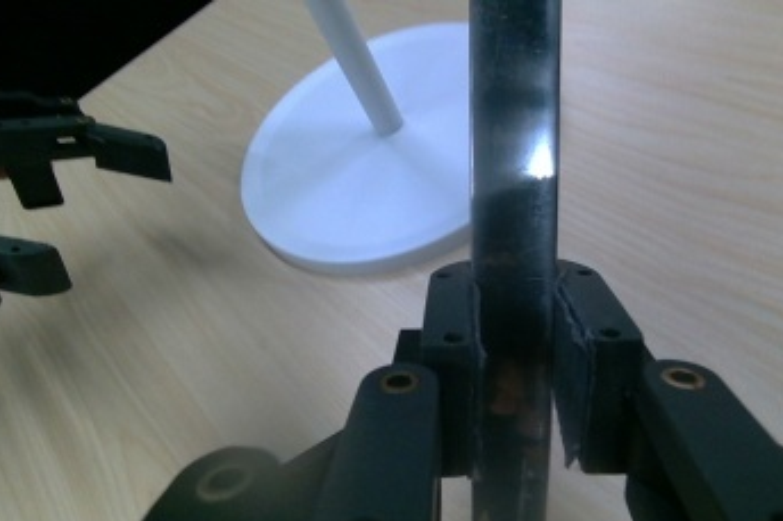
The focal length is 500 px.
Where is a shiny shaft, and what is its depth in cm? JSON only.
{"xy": [515, 26], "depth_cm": 8.6}
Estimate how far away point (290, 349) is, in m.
0.251
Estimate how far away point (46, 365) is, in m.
0.294
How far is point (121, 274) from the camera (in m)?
0.321
